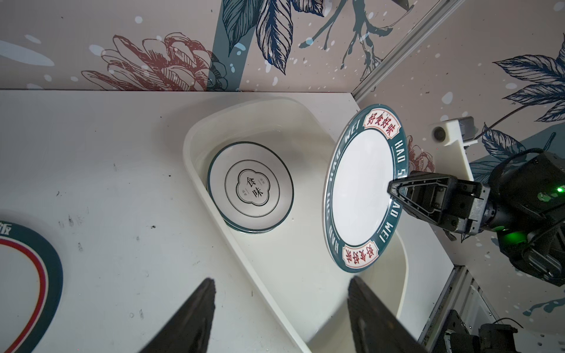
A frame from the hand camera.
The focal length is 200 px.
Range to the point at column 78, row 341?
The camera is 23.3 cm from the point at column 78, row 341.
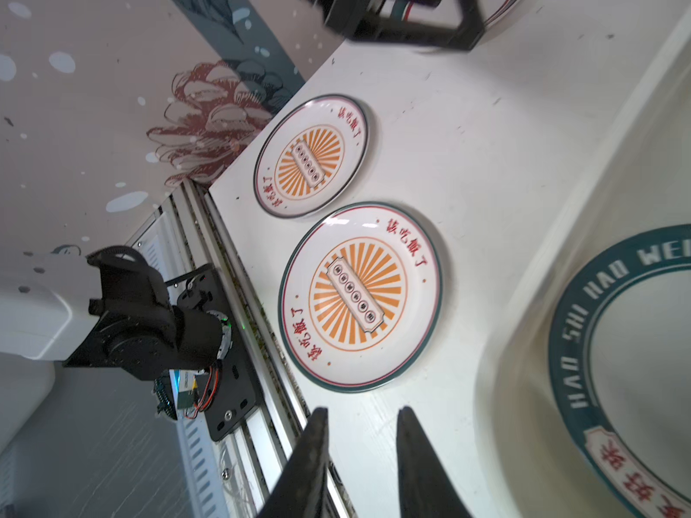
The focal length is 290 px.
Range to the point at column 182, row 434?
The camera is 35.5 cm from the point at column 182, row 434.
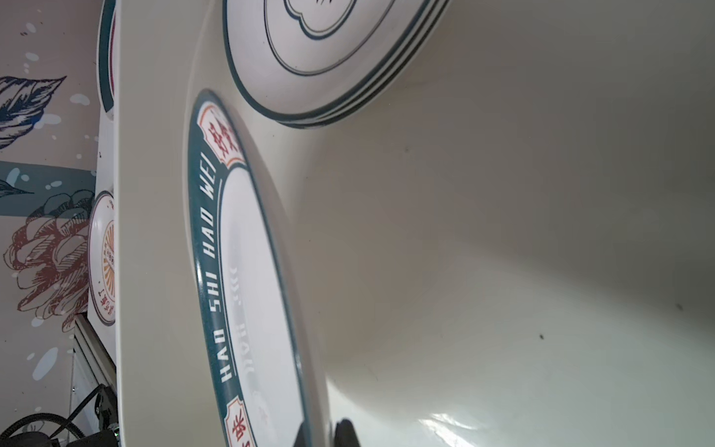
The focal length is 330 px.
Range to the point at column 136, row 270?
The camera is 20.7 cm from the point at column 136, row 270.
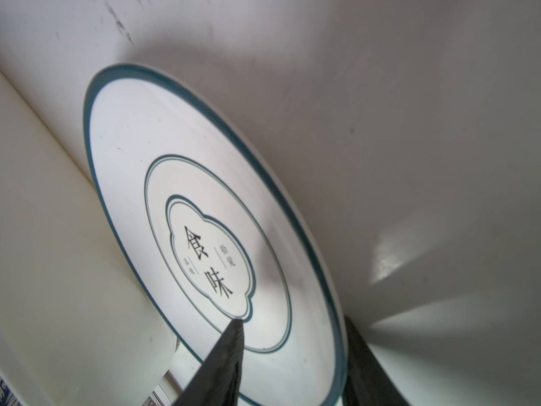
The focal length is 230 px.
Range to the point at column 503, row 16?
The camera is 3.4 cm from the point at column 503, row 16.
